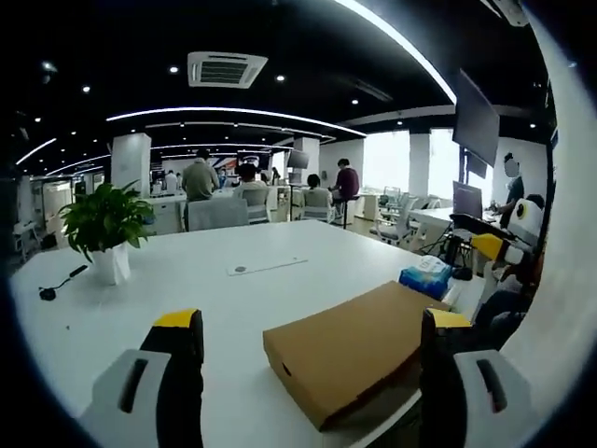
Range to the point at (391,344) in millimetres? around 227 millimeters
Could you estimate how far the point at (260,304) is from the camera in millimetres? around 457 millimeters
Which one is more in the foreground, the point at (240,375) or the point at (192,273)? the point at (240,375)
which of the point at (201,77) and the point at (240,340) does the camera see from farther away the point at (201,77)
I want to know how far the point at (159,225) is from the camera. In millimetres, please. around 2414 millimeters
